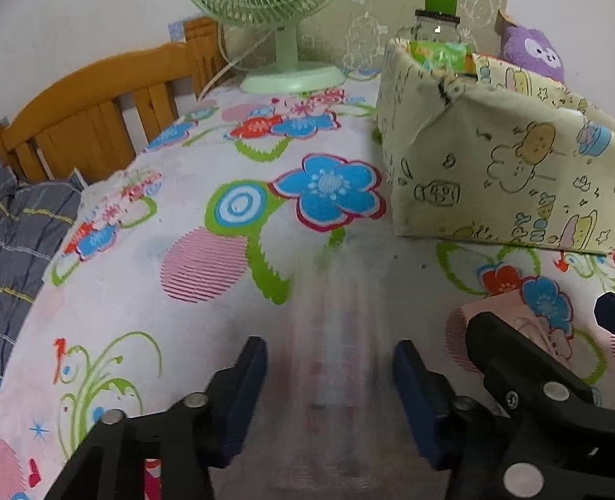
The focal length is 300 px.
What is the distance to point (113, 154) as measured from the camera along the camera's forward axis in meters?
0.637

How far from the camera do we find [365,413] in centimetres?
10.4

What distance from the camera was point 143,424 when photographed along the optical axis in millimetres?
67

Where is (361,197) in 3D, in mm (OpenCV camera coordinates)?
(36, -36, 198)

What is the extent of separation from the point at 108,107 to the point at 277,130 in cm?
56.6

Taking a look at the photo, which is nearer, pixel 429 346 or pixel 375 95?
pixel 429 346

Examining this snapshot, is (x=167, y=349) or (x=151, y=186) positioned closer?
(x=167, y=349)

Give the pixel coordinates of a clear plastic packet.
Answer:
[332,364]

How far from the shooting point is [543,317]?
12.3cm

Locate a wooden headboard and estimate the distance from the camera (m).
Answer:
(98,122), 0.563 m

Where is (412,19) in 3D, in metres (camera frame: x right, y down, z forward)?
(0.186, -0.443, 0.411)

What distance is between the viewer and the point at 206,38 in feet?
1.418

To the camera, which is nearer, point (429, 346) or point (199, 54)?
point (429, 346)

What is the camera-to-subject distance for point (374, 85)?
1.357ft

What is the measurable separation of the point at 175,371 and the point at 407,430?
10.5 cm

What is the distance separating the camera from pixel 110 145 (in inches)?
24.33

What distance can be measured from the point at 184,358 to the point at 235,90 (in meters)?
0.442

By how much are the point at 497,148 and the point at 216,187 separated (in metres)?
0.189

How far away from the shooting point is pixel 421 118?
4.42 inches
